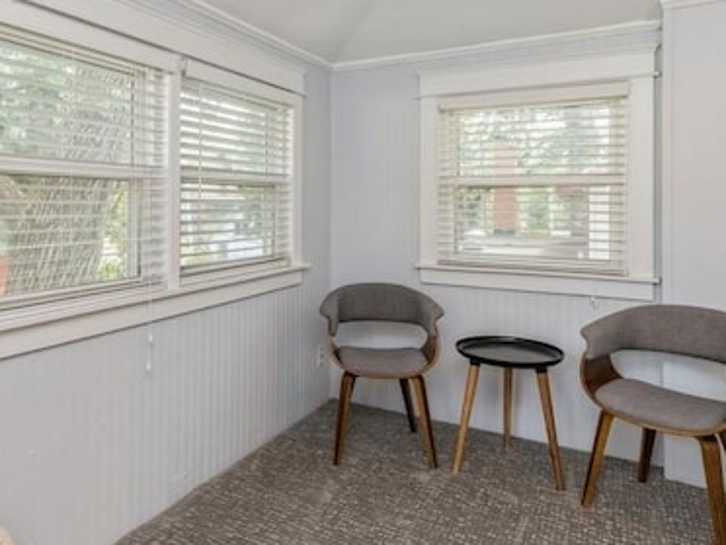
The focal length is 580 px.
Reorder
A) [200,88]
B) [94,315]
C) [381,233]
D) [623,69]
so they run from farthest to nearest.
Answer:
[381,233]
[623,69]
[200,88]
[94,315]

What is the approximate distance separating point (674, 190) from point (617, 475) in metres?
1.30

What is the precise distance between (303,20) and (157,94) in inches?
38.6

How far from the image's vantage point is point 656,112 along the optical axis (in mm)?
2868

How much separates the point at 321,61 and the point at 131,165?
5.21ft

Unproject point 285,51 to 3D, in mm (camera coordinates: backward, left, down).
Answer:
(-2936, 412, -1165)

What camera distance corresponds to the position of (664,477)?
9.57 ft

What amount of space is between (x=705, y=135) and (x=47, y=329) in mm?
2733

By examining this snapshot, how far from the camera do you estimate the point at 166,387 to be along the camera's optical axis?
2.26m

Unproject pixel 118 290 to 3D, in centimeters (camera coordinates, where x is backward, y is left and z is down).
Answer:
(-207, 92, 7)

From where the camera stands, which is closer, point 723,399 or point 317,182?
point 723,399

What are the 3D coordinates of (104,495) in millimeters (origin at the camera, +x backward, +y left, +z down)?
(-2007, 916, 779)

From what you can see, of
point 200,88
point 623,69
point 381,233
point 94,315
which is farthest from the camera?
point 381,233

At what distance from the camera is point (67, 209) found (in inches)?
72.9

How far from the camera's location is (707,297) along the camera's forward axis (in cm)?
276

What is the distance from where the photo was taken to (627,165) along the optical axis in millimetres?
2952

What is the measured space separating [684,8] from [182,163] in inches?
89.8

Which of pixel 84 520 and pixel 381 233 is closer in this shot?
pixel 84 520

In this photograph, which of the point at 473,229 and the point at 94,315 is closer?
the point at 94,315

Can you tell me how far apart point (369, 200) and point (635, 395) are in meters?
1.67

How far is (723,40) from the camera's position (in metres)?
2.64

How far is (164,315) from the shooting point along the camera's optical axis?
7.26ft

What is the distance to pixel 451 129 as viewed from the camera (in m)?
3.29
